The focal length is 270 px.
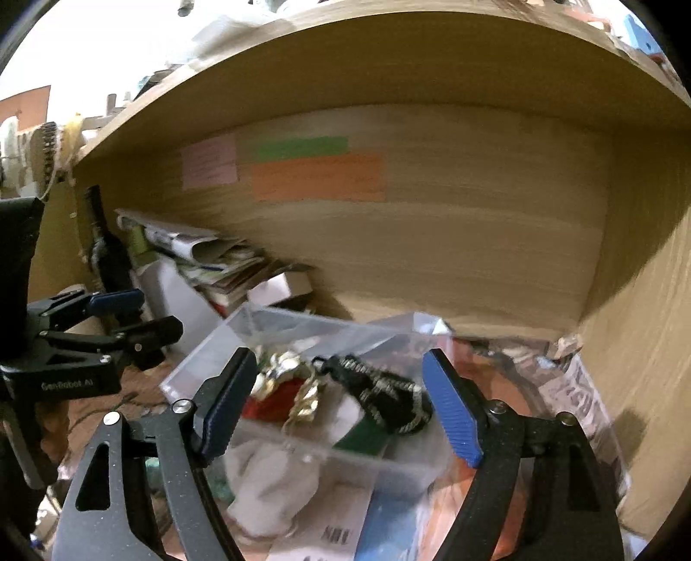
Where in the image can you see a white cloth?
(277, 488)

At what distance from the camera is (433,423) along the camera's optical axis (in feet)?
0.794

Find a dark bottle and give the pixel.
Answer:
(108, 250)

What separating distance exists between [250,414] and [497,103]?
436mm

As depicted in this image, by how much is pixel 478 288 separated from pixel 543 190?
16.3 centimetres

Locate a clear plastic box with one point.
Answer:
(207, 358)

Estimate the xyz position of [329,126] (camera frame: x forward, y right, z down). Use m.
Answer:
(0.307, -0.012, -0.210)

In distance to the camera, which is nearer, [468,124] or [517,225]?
[468,124]

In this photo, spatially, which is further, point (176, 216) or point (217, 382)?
point (176, 216)

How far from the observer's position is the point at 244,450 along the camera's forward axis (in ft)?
0.523

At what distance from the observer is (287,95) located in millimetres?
216

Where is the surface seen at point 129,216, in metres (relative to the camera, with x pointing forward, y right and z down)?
(0.328, -0.346, -0.113)

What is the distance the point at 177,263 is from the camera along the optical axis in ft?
1.114

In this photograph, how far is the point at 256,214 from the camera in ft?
1.330

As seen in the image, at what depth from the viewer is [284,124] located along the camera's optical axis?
12.75 inches

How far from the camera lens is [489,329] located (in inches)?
13.56

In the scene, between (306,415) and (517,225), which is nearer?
(306,415)

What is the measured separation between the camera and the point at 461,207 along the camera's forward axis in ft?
0.970

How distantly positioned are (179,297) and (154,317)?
52mm

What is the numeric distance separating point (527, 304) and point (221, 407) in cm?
38.3
